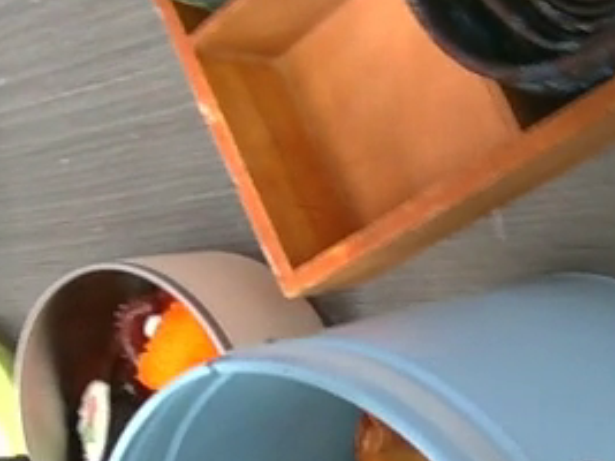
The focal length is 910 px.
The distance from the camera to the spot at pixel column 549, row 379 comes out to 181 millimeters.
The spot at pixel column 95, row 372 appears at a camera distance of 344 millimeters.
The camera sees the spot at pixel column 104, row 107 at a depth of 394 millimeters.
